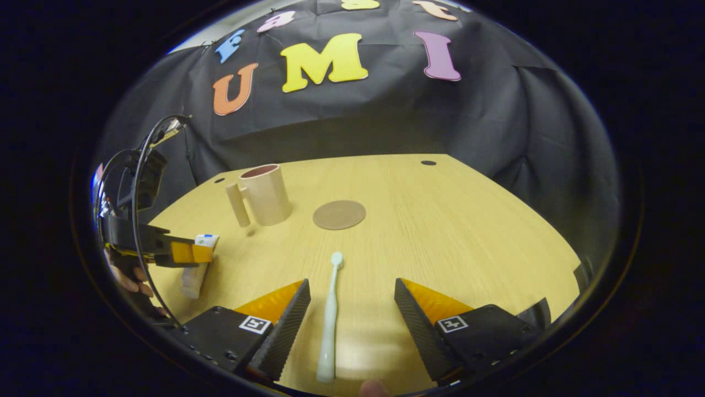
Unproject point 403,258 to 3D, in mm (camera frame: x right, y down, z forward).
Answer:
(58, 74, 193)

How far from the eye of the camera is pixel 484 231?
211mm

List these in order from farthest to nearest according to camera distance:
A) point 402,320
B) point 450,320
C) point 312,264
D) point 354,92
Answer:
point 354,92
point 312,264
point 402,320
point 450,320

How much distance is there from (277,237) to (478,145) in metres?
0.738

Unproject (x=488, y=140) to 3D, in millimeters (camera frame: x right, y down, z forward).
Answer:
(529, -283, 505)

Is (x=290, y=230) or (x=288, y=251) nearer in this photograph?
(x=288, y=251)

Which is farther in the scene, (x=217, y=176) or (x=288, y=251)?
(x=217, y=176)

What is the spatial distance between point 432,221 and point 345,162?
1.350 ft

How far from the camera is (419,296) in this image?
104 millimetres

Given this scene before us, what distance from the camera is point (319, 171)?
0.516 m

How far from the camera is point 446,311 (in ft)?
0.258

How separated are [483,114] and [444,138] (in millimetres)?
225

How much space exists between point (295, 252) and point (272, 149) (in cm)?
60.7

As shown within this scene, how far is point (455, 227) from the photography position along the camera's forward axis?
23.0 cm

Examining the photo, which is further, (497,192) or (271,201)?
(497,192)

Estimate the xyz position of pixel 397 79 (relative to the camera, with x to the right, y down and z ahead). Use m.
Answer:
(0.147, -0.483, 0.448)

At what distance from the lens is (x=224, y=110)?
0.559m

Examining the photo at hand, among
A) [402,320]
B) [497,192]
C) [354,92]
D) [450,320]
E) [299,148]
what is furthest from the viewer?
[299,148]

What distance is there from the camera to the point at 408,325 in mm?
94

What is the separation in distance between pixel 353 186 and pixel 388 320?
31.9 cm

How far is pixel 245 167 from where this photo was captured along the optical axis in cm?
70.9

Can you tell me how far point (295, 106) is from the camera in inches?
21.58

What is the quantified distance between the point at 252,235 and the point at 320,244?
127 mm
